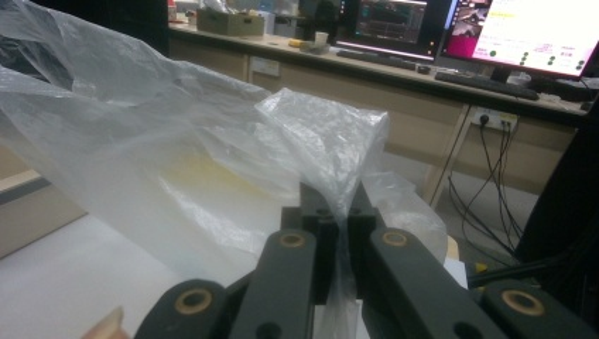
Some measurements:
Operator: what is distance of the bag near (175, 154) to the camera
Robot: ~0.6ft
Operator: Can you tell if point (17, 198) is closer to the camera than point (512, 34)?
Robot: yes
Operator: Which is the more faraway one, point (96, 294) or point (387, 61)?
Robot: point (387, 61)
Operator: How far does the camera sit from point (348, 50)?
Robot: ~6.3ft
